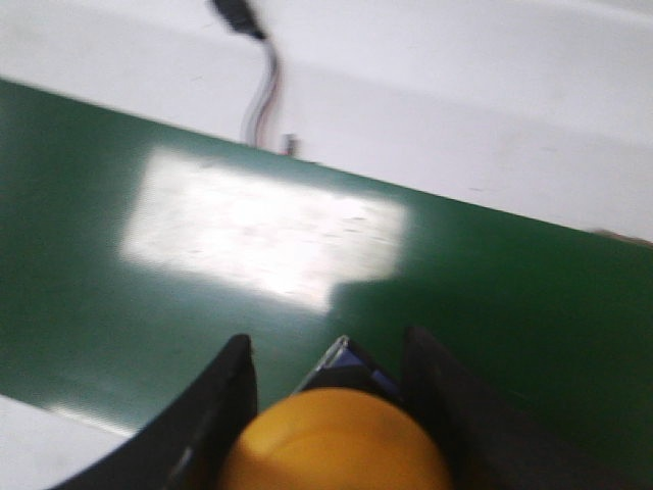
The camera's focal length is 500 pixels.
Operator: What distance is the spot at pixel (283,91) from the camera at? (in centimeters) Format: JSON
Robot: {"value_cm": 32.7}
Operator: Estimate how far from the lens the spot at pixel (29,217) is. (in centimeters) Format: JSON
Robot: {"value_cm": 25.5}
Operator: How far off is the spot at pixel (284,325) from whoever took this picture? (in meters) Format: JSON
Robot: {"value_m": 0.237}
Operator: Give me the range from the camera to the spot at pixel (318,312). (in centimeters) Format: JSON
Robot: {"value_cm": 23.6}
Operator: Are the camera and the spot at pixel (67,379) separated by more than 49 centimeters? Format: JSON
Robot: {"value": false}
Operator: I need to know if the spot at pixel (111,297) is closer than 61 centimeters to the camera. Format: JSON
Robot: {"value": true}
